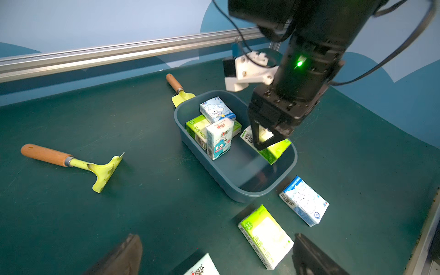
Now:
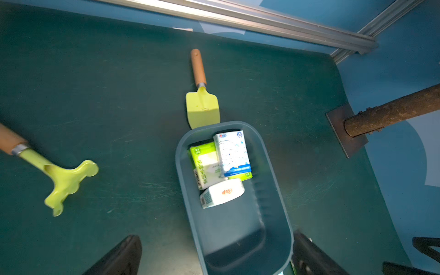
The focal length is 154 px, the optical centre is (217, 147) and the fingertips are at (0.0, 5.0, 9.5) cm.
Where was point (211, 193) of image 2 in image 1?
[210, 131]
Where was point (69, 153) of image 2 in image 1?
[101, 157]
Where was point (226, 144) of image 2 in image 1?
[209, 106]
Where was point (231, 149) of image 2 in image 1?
[214, 108]
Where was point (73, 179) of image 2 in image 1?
[108, 170]
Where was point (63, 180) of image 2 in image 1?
[102, 173]
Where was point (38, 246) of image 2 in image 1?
[94, 222]
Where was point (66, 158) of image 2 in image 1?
[100, 160]
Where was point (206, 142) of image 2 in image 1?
[197, 116]
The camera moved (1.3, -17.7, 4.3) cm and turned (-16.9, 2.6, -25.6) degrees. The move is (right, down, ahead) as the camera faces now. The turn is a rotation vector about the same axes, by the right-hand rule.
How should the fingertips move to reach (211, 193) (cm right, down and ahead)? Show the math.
Match in image 1: (210, 131)
Lens distortion: small
Without the rotation = (210, 131) rotated by (16.9, -2.6, 25.6) degrees = (221, 80)
Shift in y = 80 - 193 = -113 px
Pixels from centre = 80 - 147 = -67 px
Depth = (focal length × move down - pixels from centre × move ahead) / shift = (154 × (-17.7) - (-67) × 4.3) / (-113) = (-2725.8 - (-288.1)) / (-113) = -2437.7 / (-113) = 21.6 cm
Right of the camera ≈ -0.8 cm
Down from the camera ≈ 6.0 cm
From the fingertips = (right, down, depth) - fingertips = (-0.8, 6.0, 21.6) - (0.0, 5.0, 9.5) = (-0.8, 1.0, 12.1) cm
If I closed now, would that point be between the fingertips? no
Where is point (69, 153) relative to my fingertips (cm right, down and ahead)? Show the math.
Match in image 1: (101, 157)
Lens distortion: small
Without the rotation = (101, 157) rotated by (16.9, -2.6, 25.6) degrees = (99, 52)
Shift in y = 52 - 153 = -101 px
Pixels from centre = 52 - 147 = -95 px
Depth = (focal length × move down - pixels from centre × move ahead) / shift = (154 × (-17.7) - (-95) × 4.3) / (-101) = (-2725.8 - (-408.5)) / (-101) = -2317.3 / (-101) = 22.9 cm
Right of the camera = (x - centre x) × depth / focal length = (69 - 217) × 22.9 / 154 = -22.0 cm
Down from the camera = (y - centre y) × depth / focal length = (153 - 147) × 22.9 / 154 = 0.9 cm
From the fingertips = (right, down, depth) - fingertips = (-22.0, 0.9, 22.9) - (0.0, 5.0, 9.5) = (-22.0, -4.1, 13.4) cm
If I closed now, would that point be between the fingertips? no
